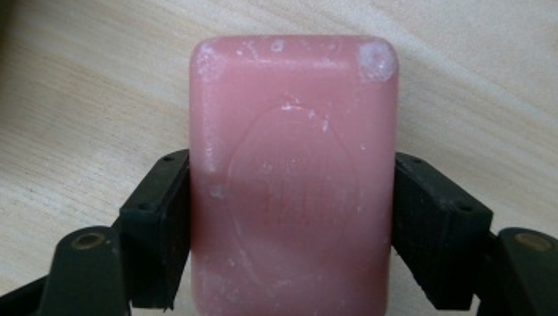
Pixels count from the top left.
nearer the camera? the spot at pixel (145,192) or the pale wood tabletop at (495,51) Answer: The spot at pixel (145,192).
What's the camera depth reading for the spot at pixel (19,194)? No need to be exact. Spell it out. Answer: Twelve centimetres.
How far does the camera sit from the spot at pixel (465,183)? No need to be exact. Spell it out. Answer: Twelve centimetres.
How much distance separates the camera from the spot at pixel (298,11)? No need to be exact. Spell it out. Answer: Eleven centimetres.
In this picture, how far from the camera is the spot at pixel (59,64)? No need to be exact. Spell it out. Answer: Eleven centimetres.
